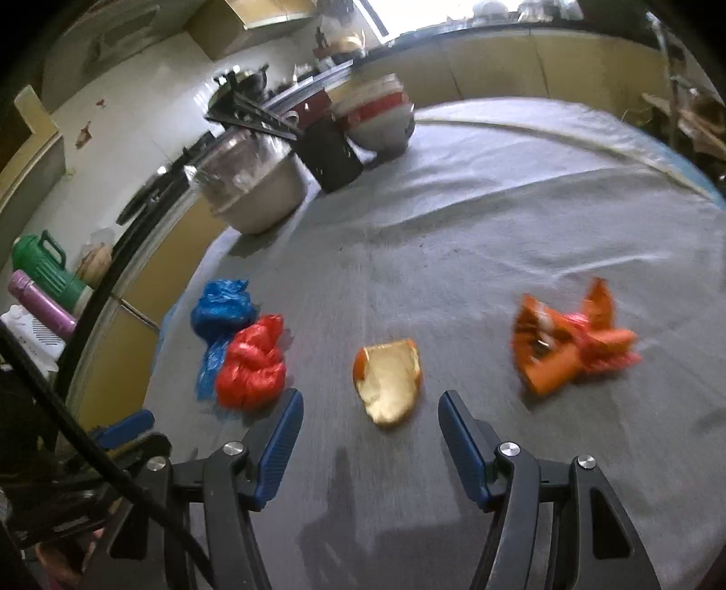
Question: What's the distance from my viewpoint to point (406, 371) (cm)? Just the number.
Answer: 15.0

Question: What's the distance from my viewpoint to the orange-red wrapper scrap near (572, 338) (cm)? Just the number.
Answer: 11.5

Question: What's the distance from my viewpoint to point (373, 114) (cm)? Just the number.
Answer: 29.8

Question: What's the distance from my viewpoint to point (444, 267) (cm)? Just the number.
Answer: 20.9

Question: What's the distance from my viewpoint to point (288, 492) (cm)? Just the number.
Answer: 16.3

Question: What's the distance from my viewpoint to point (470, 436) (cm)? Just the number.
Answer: 8.3

